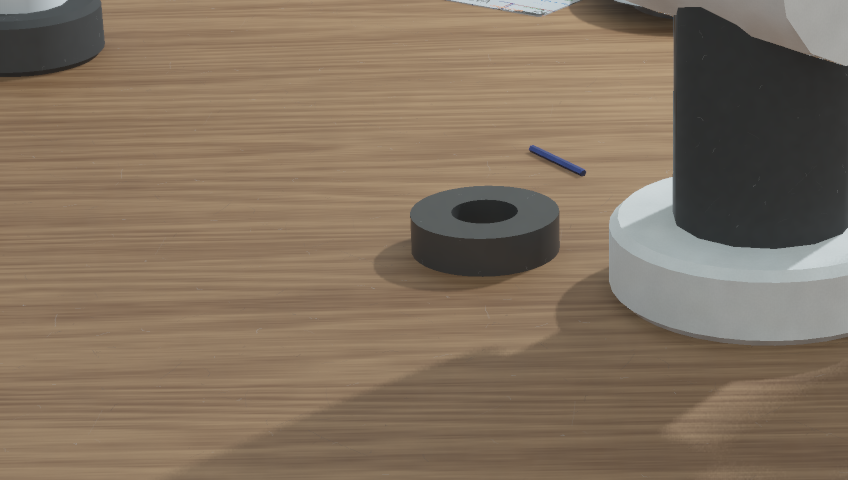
- camera range to the surface at column 635, row 154: 1.2m
- camera range to the surface at column 412, row 333: 1.0m
- camera range to the surface at column 655, row 159: 1.2m
- camera range to the surface at column 230, row 58: 1.4m
